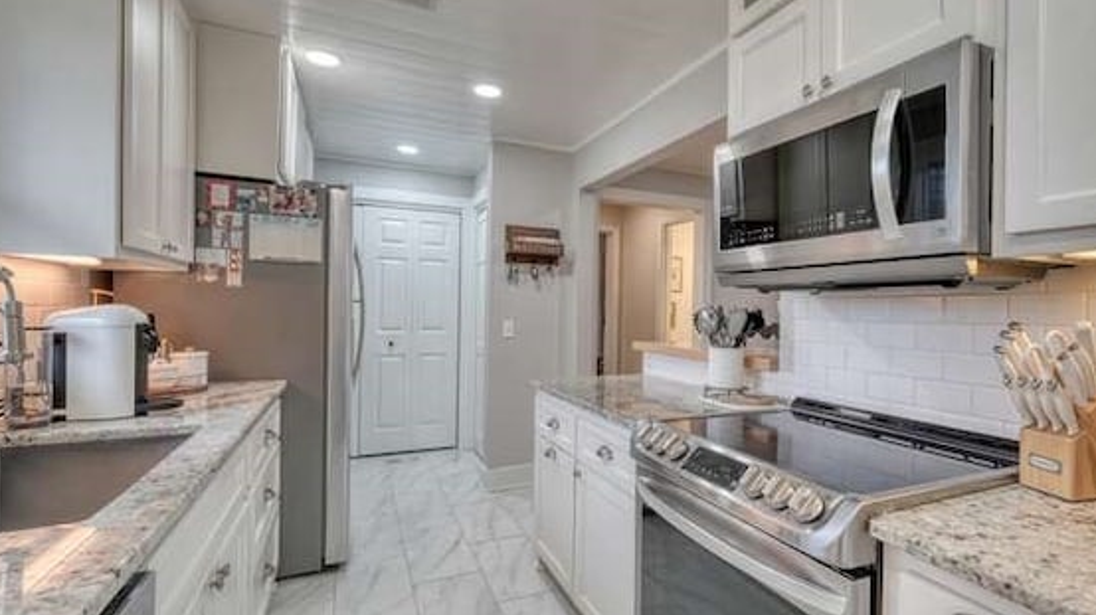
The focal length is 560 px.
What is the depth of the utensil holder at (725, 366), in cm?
214.1
